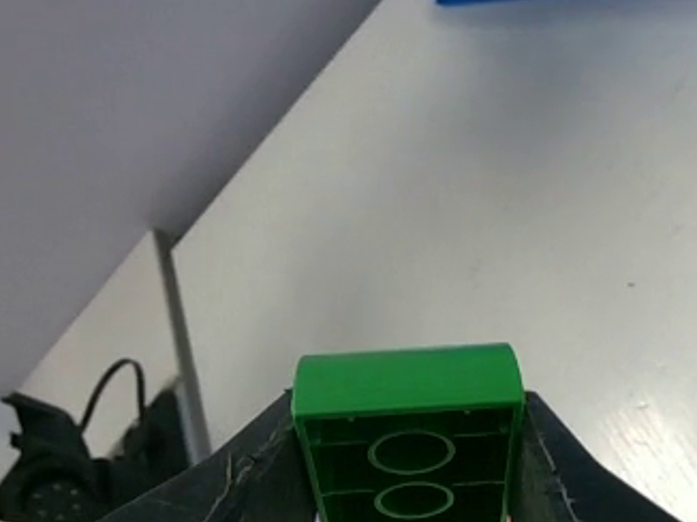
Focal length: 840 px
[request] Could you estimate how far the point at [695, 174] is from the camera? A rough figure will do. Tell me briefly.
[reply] From the lens, the point at [695, 174] is about 42 cm away.
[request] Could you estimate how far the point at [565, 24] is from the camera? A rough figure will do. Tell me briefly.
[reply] Along the camera's viewing axis, the point at [565, 24] is 54 cm out.
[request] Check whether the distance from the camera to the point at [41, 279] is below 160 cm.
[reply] Yes.
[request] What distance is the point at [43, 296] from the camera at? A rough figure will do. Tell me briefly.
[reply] The camera sees the point at [43, 296] at a depth of 89 cm.
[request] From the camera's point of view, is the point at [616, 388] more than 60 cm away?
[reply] No.
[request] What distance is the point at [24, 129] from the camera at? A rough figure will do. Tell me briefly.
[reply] The camera sees the point at [24, 129] at a depth of 76 cm.
